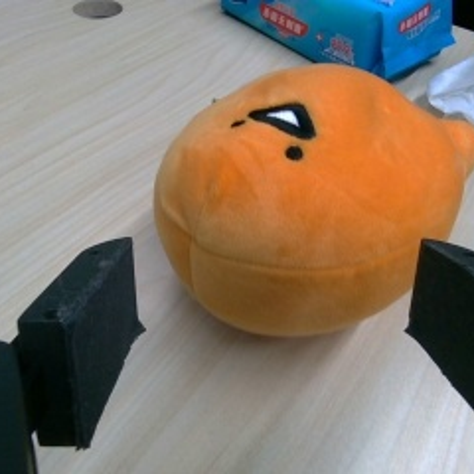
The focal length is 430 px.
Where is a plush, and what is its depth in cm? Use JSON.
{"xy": [313, 188], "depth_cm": 14.1}
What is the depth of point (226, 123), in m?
0.16
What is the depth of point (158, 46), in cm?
39.4
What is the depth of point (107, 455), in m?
0.17
